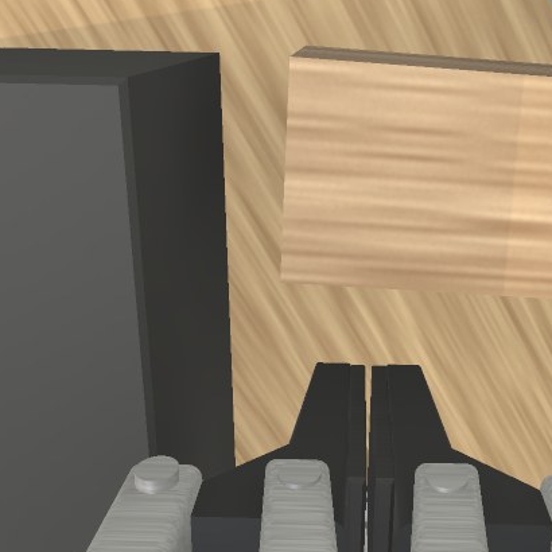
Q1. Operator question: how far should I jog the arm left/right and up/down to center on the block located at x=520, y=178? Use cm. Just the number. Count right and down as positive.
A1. (2.1, -4.1)

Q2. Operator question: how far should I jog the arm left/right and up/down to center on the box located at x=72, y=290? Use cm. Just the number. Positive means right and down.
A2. (-3.4, -3.2)

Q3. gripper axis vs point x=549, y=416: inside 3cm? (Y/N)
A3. N

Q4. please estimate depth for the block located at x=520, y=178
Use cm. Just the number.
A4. 9.4

